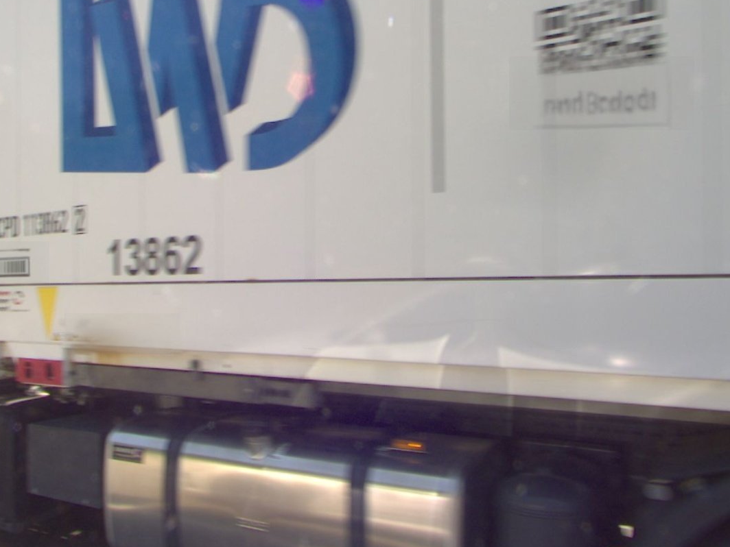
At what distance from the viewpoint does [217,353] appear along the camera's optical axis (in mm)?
2556

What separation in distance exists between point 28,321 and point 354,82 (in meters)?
1.91

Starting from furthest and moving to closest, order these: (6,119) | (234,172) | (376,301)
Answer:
(6,119)
(234,172)
(376,301)

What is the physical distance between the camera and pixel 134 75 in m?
2.75

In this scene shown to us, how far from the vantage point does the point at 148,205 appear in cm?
272

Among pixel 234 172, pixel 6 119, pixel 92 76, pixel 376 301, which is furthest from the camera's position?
pixel 6 119

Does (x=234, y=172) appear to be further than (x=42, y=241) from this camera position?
No

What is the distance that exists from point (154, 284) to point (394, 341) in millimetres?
1051

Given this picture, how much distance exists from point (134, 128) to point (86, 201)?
0.40 meters

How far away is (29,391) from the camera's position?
4043 millimetres

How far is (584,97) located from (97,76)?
2014mm

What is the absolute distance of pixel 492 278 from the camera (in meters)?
2.14

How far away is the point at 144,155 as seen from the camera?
2.74 meters

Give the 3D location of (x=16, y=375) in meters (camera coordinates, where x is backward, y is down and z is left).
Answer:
(-3.34, 0.52, 1.84)

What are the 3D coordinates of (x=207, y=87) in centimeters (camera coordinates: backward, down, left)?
(-259, -70, 62)

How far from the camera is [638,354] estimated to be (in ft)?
6.55

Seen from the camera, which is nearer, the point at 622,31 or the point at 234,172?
the point at 622,31

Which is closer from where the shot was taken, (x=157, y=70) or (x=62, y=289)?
(x=157, y=70)

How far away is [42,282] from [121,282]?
1.70 feet

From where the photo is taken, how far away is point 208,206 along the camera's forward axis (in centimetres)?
260

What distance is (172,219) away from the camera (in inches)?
104

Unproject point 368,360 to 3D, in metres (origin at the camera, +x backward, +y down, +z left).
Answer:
(-2.31, 0.29, 0.00)

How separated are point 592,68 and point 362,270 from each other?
2.95ft
